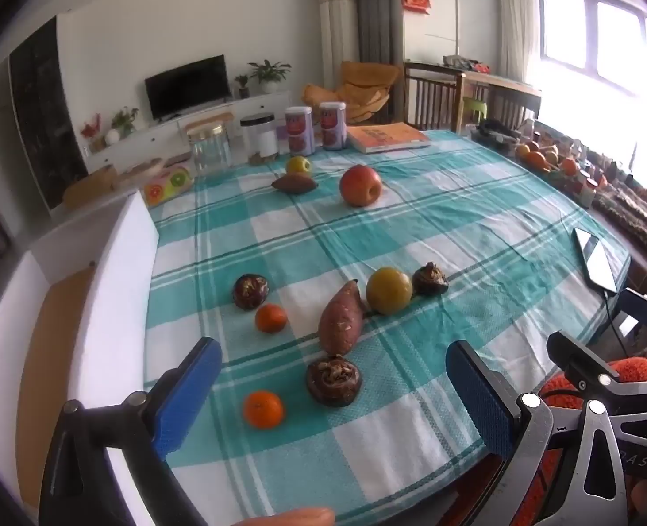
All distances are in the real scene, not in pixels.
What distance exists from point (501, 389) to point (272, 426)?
187mm

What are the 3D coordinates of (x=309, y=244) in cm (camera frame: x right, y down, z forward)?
(-2.0, -2.5, 37.5)

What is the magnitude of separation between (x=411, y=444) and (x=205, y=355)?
183mm

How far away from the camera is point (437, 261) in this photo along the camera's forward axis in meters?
0.335

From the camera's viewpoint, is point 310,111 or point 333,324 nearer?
point 333,324

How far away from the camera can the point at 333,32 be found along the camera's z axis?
2.012 meters

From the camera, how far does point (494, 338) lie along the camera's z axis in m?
0.243

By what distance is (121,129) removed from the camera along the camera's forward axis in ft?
6.509

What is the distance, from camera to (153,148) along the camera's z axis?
2.197 metres

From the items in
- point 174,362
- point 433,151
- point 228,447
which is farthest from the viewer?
point 433,151

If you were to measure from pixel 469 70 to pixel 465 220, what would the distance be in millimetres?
2322

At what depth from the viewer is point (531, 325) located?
0.801 ft

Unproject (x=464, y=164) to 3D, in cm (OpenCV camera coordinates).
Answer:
(33.8, -23.8, 56.4)

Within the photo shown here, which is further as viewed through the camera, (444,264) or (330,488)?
(444,264)

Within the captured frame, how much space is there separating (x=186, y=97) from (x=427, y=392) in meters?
3.016

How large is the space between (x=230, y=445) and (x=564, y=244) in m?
0.558

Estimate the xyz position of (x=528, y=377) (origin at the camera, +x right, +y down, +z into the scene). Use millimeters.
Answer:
(206, 117, 201)

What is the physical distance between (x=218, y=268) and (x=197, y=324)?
92 millimetres

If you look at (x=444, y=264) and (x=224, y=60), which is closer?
(x=444, y=264)

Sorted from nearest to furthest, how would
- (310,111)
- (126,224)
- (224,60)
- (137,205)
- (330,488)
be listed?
(330,488) → (126,224) → (137,205) → (310,111) → (224,60)

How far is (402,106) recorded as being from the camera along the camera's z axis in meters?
2.184

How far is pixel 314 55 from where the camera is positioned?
7.626ft

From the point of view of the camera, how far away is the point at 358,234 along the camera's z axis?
15.24 inches
